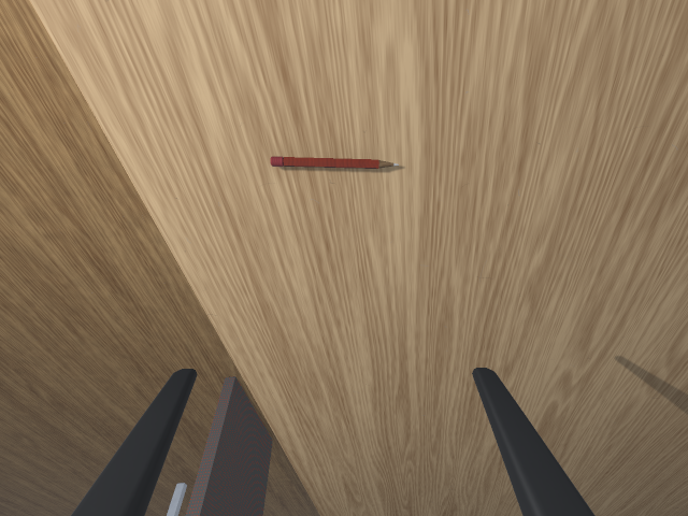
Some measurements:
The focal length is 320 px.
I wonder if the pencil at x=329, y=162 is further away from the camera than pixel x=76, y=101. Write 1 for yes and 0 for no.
0

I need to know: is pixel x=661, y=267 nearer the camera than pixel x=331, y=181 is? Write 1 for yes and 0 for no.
0

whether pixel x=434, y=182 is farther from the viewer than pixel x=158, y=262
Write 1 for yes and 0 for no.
0

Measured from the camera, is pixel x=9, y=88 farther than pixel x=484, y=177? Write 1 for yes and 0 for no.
1

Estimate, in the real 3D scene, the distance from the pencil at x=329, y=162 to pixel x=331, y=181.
Looks like 21 mm.

